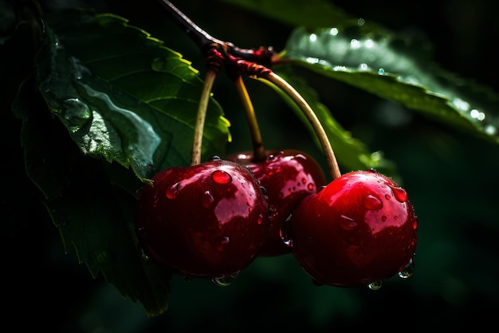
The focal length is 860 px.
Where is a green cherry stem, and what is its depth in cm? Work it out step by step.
Position in the image: (300, 103)
Edges: (244, 60), (339, 175)
Span in the image = sqrt((339 - 244)**2 + (175 - 60)**2) = 149 px
Physical span ~ 2.9 cm
Distance from the camera = focal length * physical span / span in the image = 860 * 2.9 / 149 = 16.7 cm
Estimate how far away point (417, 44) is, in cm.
20.9
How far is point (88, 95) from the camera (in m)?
0.156
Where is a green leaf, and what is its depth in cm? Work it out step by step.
Position in the image: (88, 204)
Edges: (17, 95), (159, 312)
Span in the image = sqrt((159 - 17)**2 + (312 - 95)**2) = 259 px
Physical span ~ 4.7 cm
Distance from the camera = focal length * physical span / span in the image = 860 * 4.7 / 259 = 15.6 cm
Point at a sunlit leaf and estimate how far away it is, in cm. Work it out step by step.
Position in the image: (123, 93)
Edges: (45, 34), (222, 152)
Span in the image = sqrt((222 - 45)**2 + (152 - 34)**2) = 213 px
Physical span ~ 4.0 cm
Distance from the camera = focal length * physical span / span in the image = 860 * 4.0 / 213 = 16.2 cm
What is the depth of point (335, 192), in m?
0.151
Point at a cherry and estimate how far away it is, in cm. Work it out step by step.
Position in the image: (202, 218)
Edges: (135, 224), (268, 213)
Span in the image = sqrt((268 - 135)**2 + (224 - 213)**2) = 133 px
Physical span ~ 2.2 cm
Distance from the camera = focal length * physical span / span in the image = 860 * 2.2 / 133 = 14.2 cm
